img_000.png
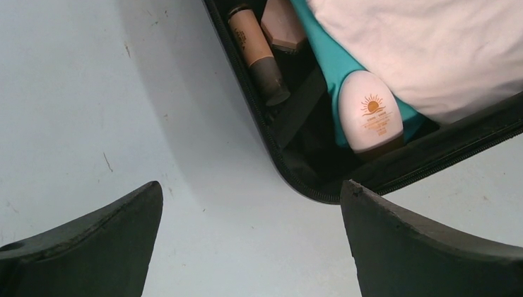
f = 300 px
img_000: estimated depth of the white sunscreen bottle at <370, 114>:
29.7 cm
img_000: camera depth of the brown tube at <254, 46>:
33.4 cm
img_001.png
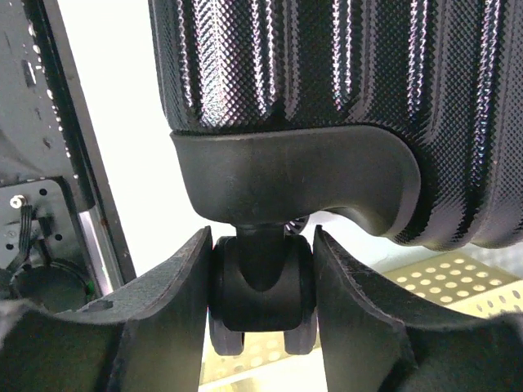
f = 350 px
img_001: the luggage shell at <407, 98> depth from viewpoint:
9.5 cm
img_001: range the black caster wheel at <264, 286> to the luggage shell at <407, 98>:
7.2 cm
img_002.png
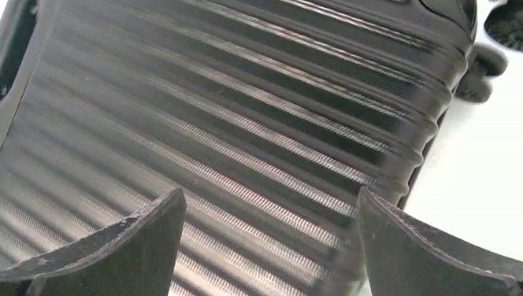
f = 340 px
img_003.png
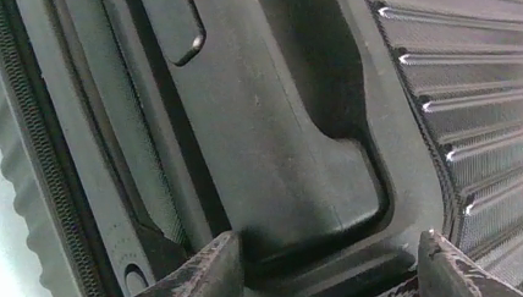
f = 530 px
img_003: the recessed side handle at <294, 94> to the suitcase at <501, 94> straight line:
14.0 cm
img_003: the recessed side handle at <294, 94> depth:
15.0 cm
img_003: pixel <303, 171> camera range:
14.1 cm
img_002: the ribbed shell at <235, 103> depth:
21.4 cm
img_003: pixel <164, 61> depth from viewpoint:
16.6 cm
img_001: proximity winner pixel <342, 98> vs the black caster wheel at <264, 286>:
pixel <342, 98>
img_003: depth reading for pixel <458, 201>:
17.0 cm
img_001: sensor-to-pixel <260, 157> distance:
9.4 cm
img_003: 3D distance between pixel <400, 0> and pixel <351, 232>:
11.6 cm
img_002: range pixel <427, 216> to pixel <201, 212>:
27.5 cm
